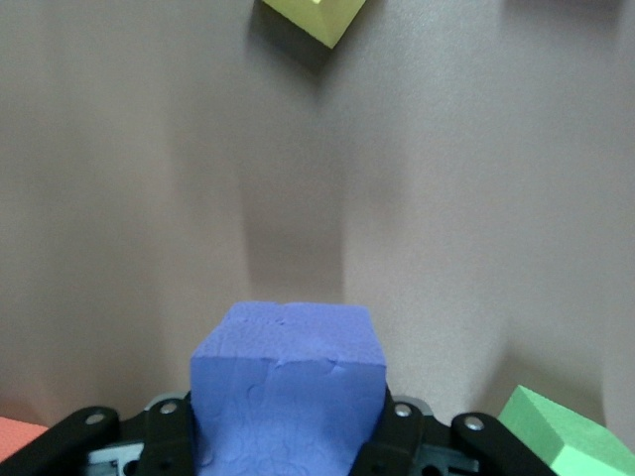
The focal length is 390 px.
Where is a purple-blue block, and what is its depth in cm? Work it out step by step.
Pixel: (290, 376)
Endpoints: (191, 389), (384, 389)
Size in pixels = 384 - 191 = 193 px
Actual size: about 5.7 cm
Depth = focal length * actual size / size in pixels = 390 * 5.7 / 193 = 11.5 cm
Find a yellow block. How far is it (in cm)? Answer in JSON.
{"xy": [324, 19], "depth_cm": 19.3}
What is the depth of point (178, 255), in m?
0.26
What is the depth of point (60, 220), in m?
0.27
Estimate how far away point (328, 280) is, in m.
0.25
